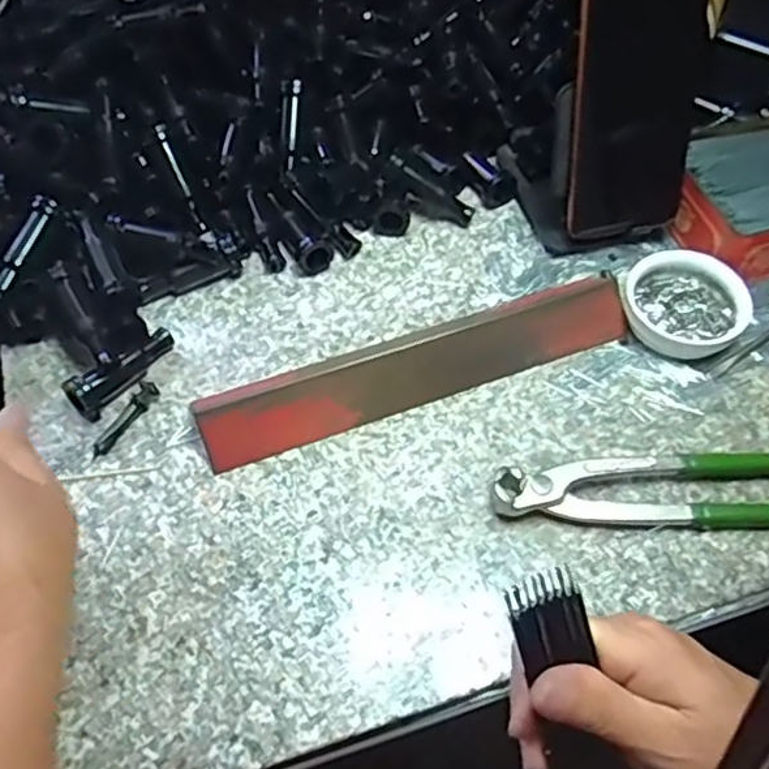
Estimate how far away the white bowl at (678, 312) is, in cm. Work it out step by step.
Edge pixels: (622, 304), (753, 304)
Real span ~ 7.9 cm
Span in the image = 753 - 622 = 131 px
Focal length ~ 770 px
Distance = focal length * real span / span in the image = 770 * 7.9 / 131 = 46.4 cm
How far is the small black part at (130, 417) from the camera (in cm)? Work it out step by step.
Edge pixels: (154, 384), (98, 457)
Real span ~ 5.1 cm
Span in the image = sqrt((154 - 98)**2 + (457 - 384)**2) = 92 px
Distance = focal length * real span / span in the image = 770 * 5.1 / 92 = 42.7 cm
